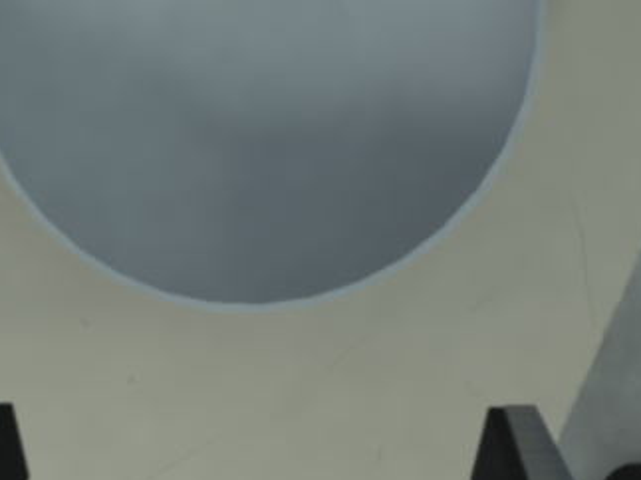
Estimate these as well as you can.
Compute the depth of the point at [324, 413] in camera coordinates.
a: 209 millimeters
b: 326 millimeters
b: 326 millimeters
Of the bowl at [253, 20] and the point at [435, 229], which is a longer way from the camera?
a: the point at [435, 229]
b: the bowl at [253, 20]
b: the bowl at [253, 20]
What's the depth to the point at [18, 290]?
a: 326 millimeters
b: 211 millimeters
a: 326 millimeters
